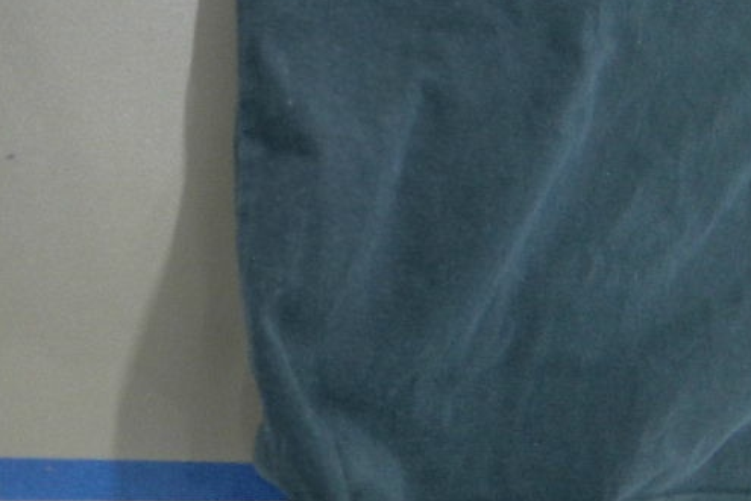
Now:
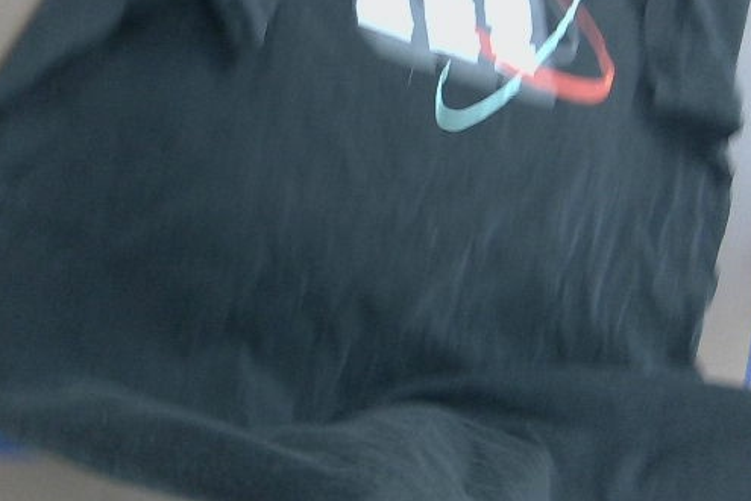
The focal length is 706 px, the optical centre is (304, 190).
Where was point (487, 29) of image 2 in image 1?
out of view
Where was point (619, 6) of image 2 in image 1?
out of view
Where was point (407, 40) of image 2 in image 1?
out of view
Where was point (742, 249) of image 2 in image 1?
out of view
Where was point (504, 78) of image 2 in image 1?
out of view
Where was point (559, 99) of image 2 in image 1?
out of view
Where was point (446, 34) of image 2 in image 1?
out of view
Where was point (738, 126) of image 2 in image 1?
out of view
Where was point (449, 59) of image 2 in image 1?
out of view
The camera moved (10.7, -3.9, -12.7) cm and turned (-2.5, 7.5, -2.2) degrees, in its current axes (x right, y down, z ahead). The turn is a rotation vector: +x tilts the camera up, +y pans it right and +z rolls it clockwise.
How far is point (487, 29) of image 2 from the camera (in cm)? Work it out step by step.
Same point in image 1: out of view, so can't triangulate
Depth by eye ≈ 43.7 cm
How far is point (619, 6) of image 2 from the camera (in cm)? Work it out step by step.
Same point in image 1: out of view, so can't triangulate
Depth by eye ≈ 49.8 cm
